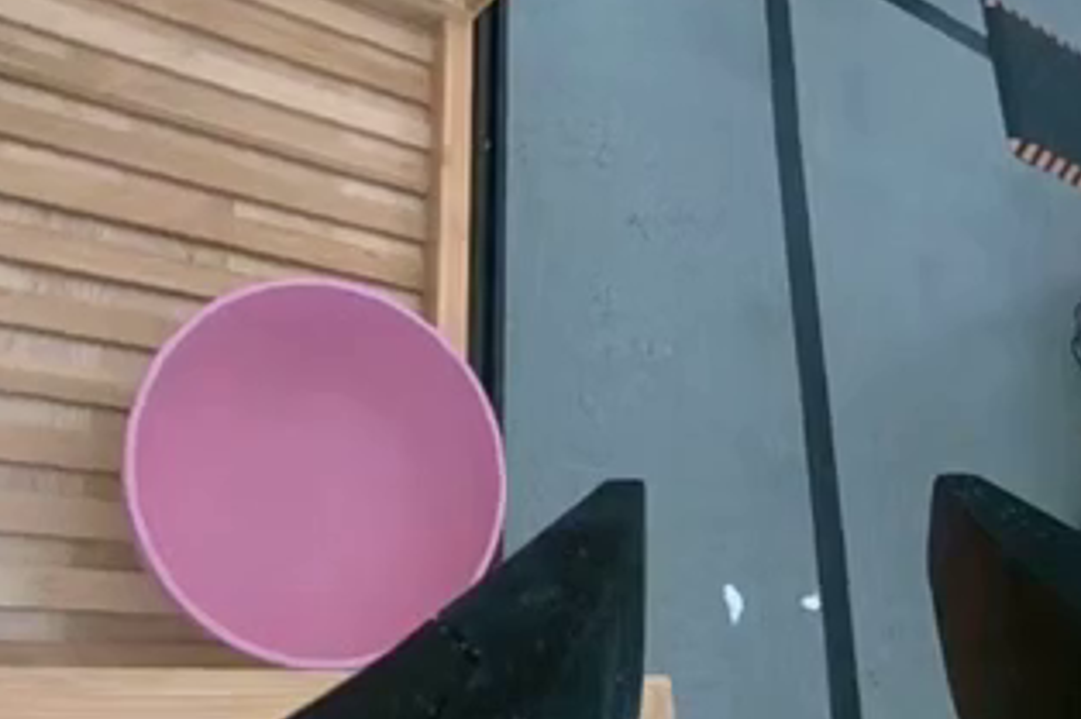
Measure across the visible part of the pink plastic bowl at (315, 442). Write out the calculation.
Actual size ≈ 13.9 cm
Edge pixels: (166, 583), (451, 355)
Size in the image = sqrt((451 - 166)^2 + (583 - 355)^2) = 365 px
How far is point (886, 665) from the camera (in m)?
1.902
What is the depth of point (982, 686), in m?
0.091
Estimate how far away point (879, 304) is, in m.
2.228
